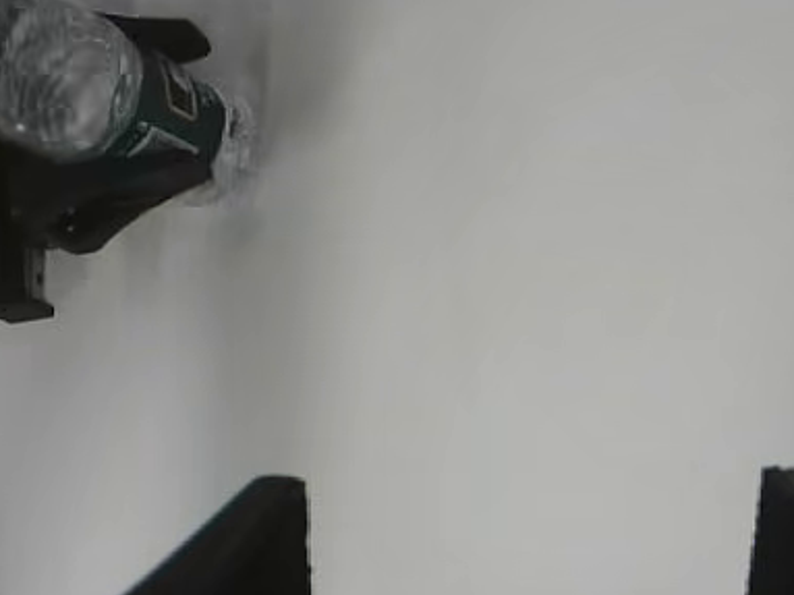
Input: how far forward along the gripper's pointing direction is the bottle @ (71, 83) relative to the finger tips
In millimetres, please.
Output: 272 mm
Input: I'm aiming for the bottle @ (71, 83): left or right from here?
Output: left
